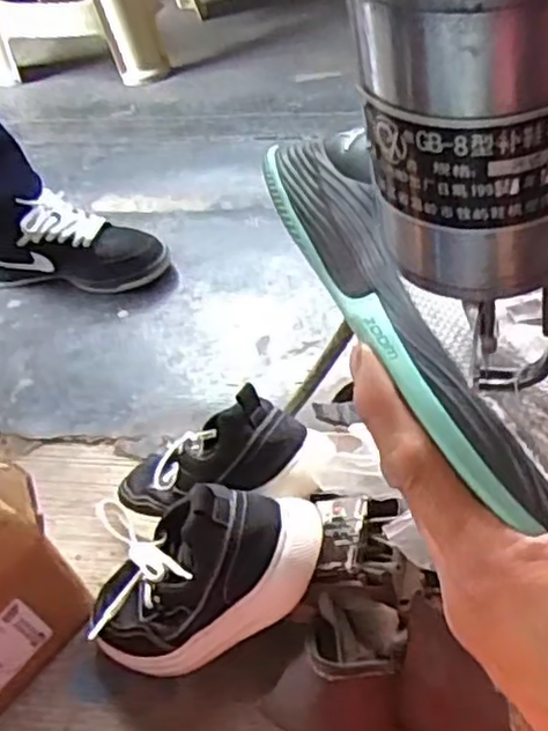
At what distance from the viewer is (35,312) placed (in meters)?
1.045

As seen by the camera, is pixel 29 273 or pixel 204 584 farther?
pixel 29 273

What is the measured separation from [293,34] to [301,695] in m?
1.320

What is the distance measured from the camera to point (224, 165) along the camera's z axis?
1252mm

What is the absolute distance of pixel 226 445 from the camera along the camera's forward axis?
0.650m

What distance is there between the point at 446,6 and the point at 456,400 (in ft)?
0.470

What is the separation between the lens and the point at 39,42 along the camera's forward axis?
140.5cm

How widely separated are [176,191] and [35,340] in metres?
0.346

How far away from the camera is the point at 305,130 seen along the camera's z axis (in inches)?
52.04

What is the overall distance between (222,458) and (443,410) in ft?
1.341

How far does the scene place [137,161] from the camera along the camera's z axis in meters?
1.291

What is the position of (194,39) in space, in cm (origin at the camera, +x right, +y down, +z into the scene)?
(-14.4, -65.9, 162.2)

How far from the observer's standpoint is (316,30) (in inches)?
59.84

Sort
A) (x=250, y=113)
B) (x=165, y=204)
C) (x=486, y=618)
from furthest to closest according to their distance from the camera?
(x=250, y=113) > (x=165, y=204) > (x=486, y=618)

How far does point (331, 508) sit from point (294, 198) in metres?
0.336

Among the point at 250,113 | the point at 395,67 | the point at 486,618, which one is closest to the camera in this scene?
the point at 395,67

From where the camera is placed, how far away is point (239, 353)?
95.9cm

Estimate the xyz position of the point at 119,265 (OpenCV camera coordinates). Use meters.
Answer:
(-0.186, -0.128, 1.043)

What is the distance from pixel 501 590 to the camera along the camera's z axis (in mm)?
231

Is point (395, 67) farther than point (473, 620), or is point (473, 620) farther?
point (473, 620)

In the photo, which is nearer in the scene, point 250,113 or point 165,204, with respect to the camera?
point 165,204

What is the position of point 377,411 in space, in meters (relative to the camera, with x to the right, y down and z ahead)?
(0.038, 0.016, 0.268)

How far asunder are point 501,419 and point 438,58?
13.6 cm
